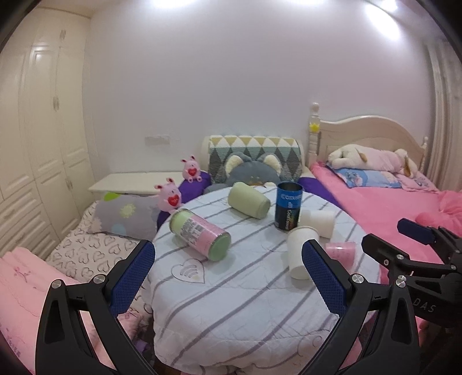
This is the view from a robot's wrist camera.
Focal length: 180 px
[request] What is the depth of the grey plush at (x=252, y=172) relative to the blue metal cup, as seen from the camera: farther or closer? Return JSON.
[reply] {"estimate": "farther"}
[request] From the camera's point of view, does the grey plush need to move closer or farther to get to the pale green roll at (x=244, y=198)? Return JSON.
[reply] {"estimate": "closer"}
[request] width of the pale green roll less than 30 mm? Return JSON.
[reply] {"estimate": false}
